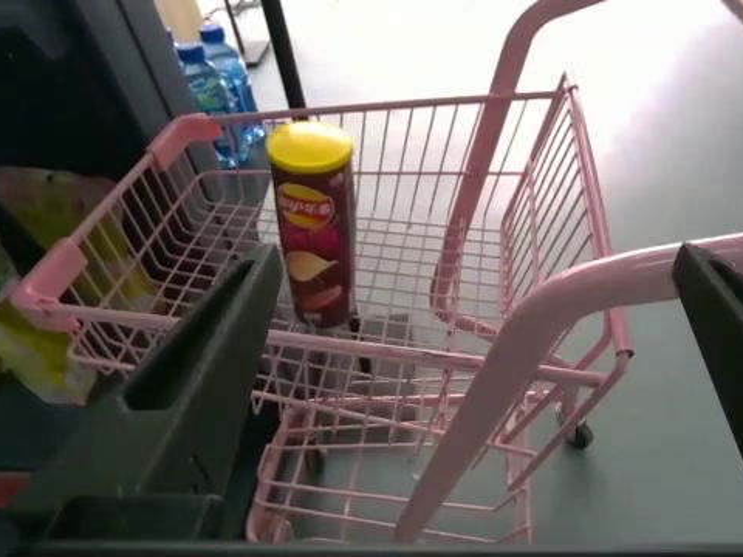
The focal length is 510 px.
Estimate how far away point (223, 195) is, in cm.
66.1
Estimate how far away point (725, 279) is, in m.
0.111
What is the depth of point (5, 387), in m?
0.568
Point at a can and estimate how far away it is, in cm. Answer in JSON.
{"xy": [308, 146], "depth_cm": 39.0}
